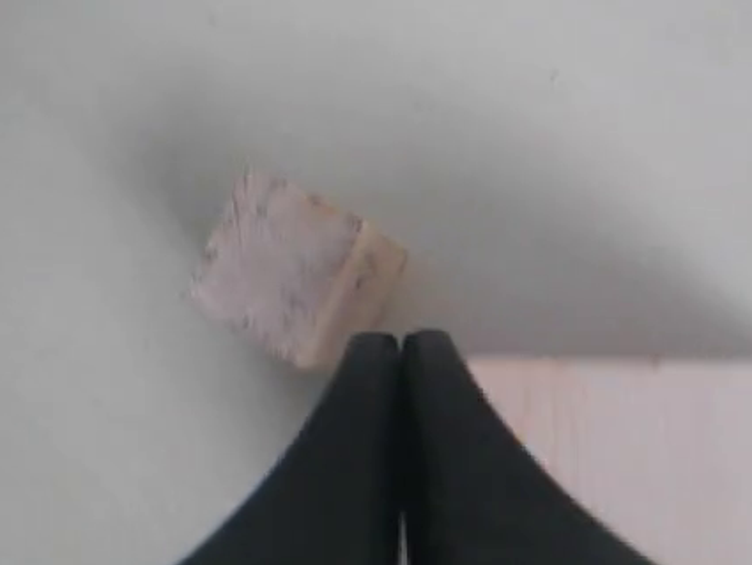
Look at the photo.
side-to-side offset of the medium pale wood cube at (299,277) from fingertips
Reply in plain English. Answer: It comes to 2.3 cm to the left.
how much further does the gripper need to advance to be level with the medium pale wood cube at (299,277)
Reply in plain English. Answer: Looks like 9.8 cm.
